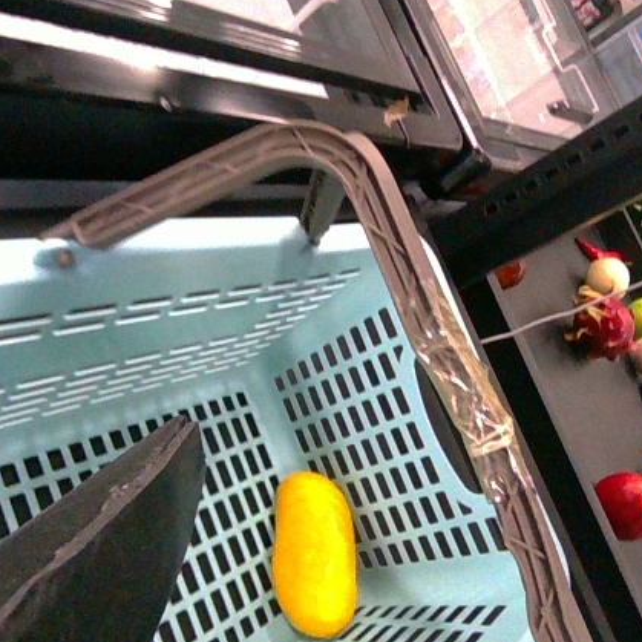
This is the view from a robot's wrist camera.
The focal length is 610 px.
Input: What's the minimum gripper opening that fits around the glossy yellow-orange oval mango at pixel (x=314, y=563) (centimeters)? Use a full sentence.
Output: The breadth of the glossy yellow-orange oval mango at pixel (x=314, y=563) is about 5.8 cm.
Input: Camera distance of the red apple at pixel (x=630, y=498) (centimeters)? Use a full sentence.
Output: From where the picture was taken, the red apple at pixel (x=630, y=498) is about 85.0 cm away.
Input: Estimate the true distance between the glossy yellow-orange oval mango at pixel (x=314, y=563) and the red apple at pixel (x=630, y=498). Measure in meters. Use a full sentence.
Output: In the real scene, the glossy yellow-orange oval mango at pixel (x=314, y=563) and the red apple at pixel (x=630, y=498) are separated by 0.576 m, point to point.
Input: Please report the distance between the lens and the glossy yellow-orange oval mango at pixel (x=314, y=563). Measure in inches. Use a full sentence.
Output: The camera sees the glossy yellow-orange oval mango at pixel (x=314, y=563) at a depth of 16.9 in.
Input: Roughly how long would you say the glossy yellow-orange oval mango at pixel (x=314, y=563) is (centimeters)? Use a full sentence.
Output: The actual length of the glossy yellow-orange oval mango at pixel (x=314, y=563) is close to 11.5 cm.
